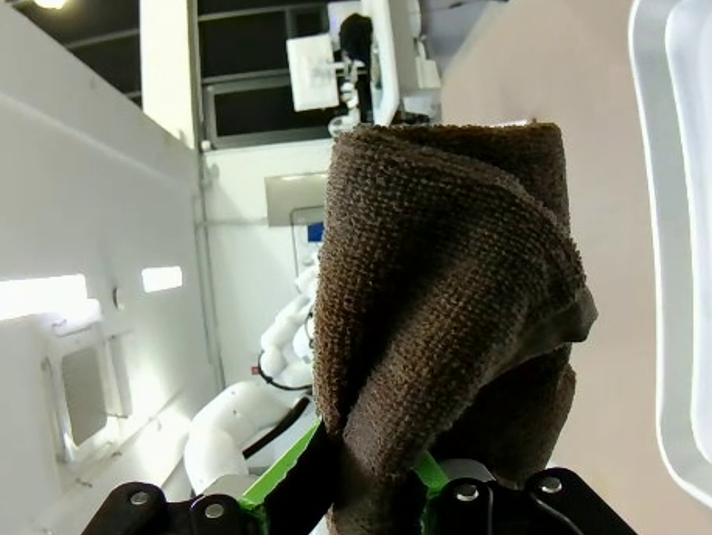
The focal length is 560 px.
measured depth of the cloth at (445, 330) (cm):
11
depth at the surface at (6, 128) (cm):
242
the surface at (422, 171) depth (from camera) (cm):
11
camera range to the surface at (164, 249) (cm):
470
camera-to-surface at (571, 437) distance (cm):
63
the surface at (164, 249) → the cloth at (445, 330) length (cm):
488
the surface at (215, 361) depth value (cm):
578
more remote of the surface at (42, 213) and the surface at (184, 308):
surface at (184, 308)
